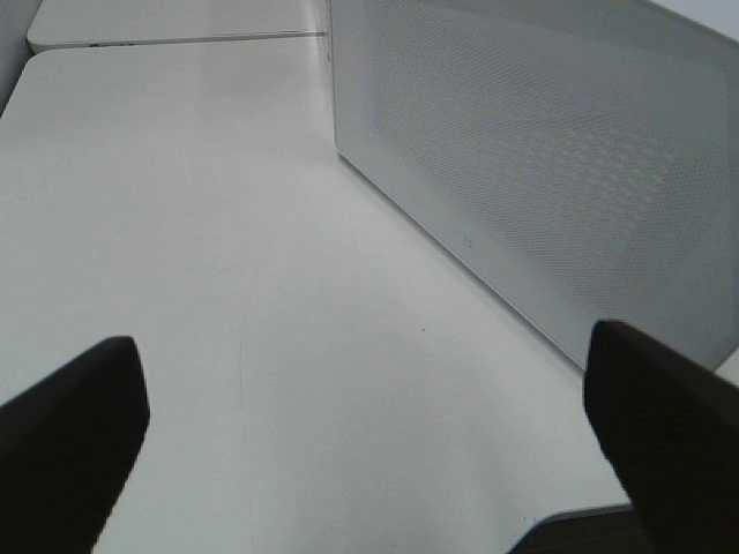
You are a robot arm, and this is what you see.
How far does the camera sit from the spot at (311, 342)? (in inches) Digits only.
16.7

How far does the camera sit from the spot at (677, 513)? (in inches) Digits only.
3.7

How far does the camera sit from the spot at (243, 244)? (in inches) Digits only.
19.2

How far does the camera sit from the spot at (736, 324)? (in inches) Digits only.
11.2

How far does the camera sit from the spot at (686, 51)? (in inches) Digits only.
9.7

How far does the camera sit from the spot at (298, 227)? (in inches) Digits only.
19.8

